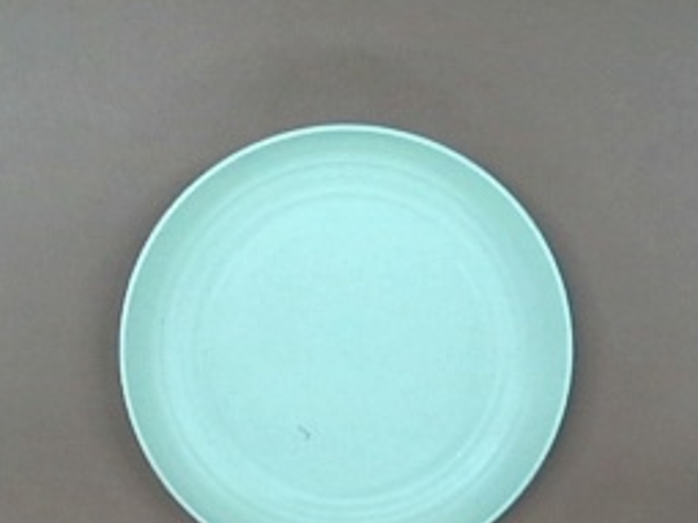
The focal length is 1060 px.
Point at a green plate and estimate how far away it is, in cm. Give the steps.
Pixel: (346, 360)
Edge pixels: (121, 350), (570, 350)
Size in pixels = 570 - 121 = 449 px
Physical size ~ 22.7 cm
Distance = focal length * physical size / size in pixels = 1060 * 22.7 / 449 = 53.6 cm
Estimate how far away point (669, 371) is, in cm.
54.6
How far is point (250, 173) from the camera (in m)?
0.53
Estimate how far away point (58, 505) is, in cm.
56.9
